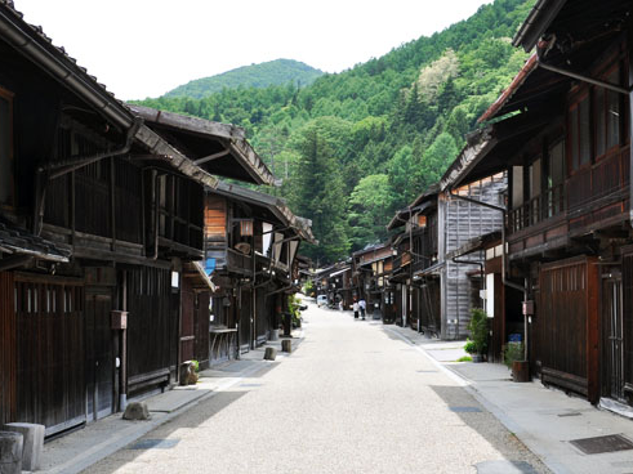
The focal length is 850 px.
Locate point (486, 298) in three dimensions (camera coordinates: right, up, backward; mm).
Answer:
(5514, -1984, -27437)

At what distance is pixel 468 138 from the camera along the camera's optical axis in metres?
20.2

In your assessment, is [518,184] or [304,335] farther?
[304,335]

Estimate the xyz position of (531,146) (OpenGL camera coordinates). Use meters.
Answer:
(5.48, 2.32, -21.50)

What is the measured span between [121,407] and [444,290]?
26.6 meters

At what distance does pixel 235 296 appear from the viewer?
112 ft

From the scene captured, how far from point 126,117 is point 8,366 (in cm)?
392

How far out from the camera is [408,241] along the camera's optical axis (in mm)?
59035

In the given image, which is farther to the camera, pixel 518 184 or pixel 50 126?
pixel 518 184

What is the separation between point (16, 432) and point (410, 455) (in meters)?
5.11

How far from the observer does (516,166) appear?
24.1 m

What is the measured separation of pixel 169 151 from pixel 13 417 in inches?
213

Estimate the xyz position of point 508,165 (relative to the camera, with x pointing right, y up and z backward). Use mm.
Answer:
(5559, 2070, -24453)

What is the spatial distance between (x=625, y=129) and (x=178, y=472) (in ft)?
29.0

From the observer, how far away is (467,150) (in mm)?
22311

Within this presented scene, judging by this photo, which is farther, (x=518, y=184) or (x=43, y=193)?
(x=518, y=184)

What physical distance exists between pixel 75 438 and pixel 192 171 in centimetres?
570

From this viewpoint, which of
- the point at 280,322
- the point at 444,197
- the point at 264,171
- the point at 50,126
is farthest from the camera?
the point at 280,322

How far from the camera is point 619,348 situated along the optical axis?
50.6 feet

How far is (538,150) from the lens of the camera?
20981 mm

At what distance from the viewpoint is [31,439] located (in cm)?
1071

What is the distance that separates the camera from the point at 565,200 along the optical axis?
17.6 meters

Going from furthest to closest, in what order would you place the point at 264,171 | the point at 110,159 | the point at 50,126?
the point at 264,171
the point at 110,159
the point at 50,126
